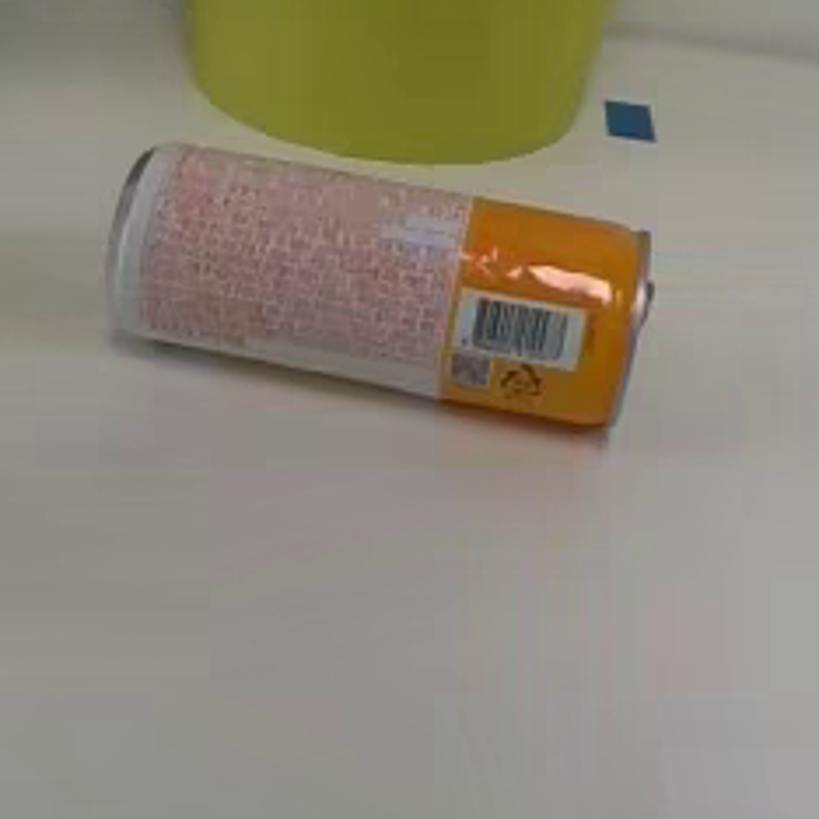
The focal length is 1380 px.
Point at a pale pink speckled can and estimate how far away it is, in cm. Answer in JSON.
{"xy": [383, 281], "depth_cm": 33.6}
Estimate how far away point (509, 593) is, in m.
0.30
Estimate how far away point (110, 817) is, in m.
0.24
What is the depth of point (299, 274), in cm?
33.9
